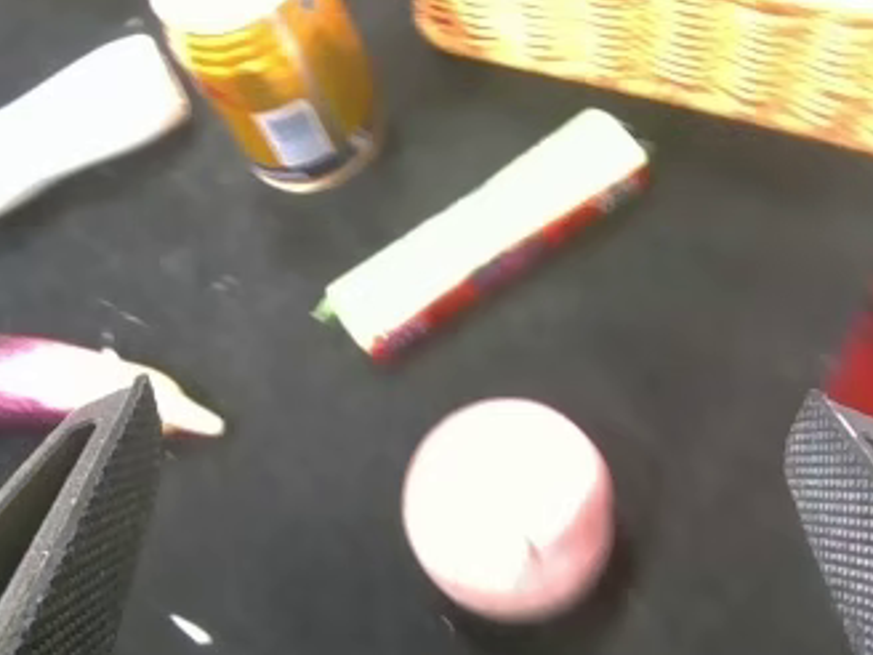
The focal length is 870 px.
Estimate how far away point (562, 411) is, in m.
0.317
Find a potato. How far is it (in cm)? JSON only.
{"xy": [512, 512], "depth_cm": 26.6}
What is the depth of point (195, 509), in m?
0.344
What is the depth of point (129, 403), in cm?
12.0
